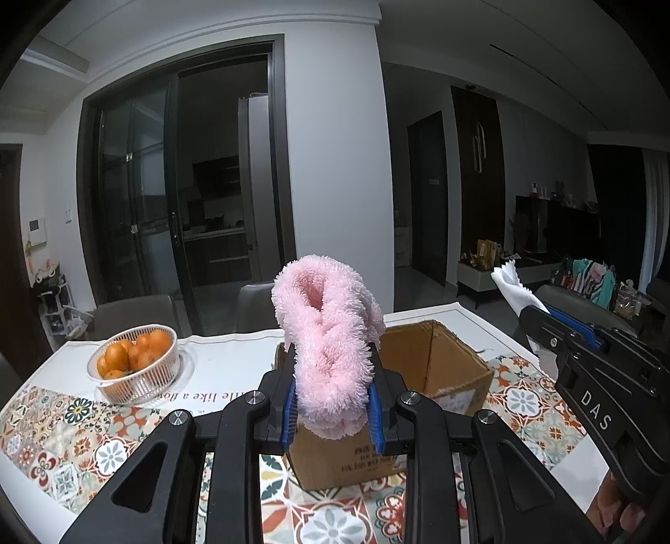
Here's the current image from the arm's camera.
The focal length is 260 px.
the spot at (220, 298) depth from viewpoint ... 2799 mm
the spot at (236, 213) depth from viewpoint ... 3321 mm
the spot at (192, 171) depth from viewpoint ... 2940 mm
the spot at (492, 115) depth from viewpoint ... 1990 mm
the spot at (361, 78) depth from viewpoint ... 1163 mm
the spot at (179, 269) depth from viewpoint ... 1435 mm
